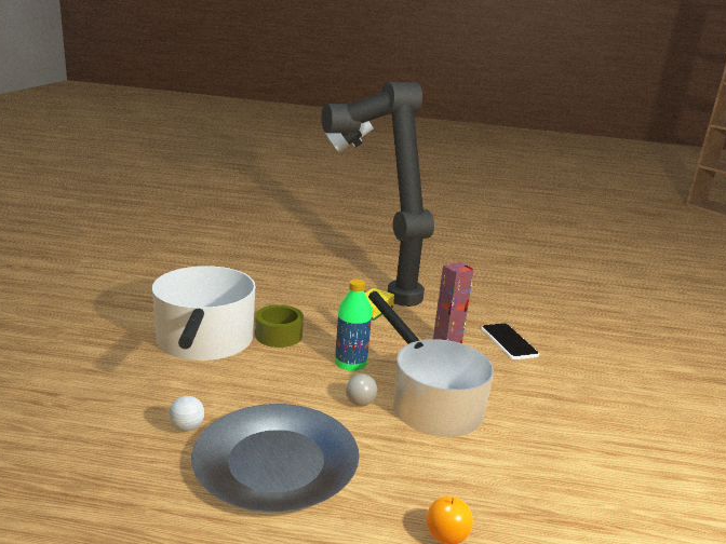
2 m — is the box near <453, 301> closer than that to the camera?
(A) No
(B) Yes

(B)

i need the depth for the spot at pixel <375, 463>
(A) 1.52 m
(B) 1.04 m

(B)

Which is more close to camera, the bottle near <353, 328> or the plate near <274, 458>?
(A) the plate
(B) the bottle

(A)

Is it more than 0.72 m from the camera to the phone near <510, 341>?
(A) Yes
(B) No

(A)

Tell me if the spot at pixel <231, 488> is beyond 0.4 m from the camera.
(A) Yes
(B) No

(A)

Next: the spot at pixel <459, 264> or the spot at pixel <431, 517>, which is closer to the camera?
(A) the spot at pixel <431, 517>
(B) the spot at pixel <459, 264>

(A)

Would you say the spot at pixel <430, 205> is behind the spot at pixel <435, 535>, depth-wise, from the camera's view?
(A) Yes
(B) No

(A)

